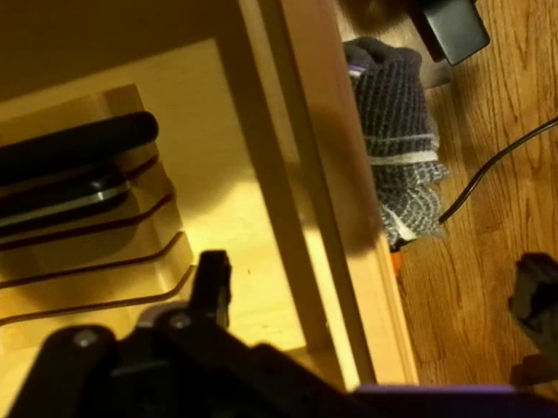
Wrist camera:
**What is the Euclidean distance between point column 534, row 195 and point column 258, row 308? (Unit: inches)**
Around 37.4 in, point to point.

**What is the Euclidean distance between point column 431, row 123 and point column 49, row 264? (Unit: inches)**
Around 8.8 in, point to point.

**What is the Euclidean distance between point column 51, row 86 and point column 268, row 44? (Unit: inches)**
Around 6.1 in, point to point.

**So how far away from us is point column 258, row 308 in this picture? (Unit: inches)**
I'd say 13.6 in.

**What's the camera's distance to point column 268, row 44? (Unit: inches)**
Estimated at 8.4 in.

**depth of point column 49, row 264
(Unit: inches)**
Depth: 12.0 in.

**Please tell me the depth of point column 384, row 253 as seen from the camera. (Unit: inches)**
Approximately 8.8 in.

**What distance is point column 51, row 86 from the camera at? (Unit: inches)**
Somewhere near 12.0 in.

